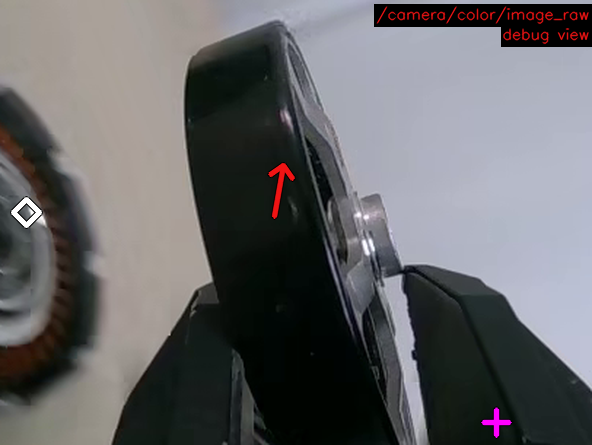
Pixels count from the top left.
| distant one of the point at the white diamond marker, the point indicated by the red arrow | the point at the white diamond marker |
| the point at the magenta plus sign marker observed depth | 69 mm |
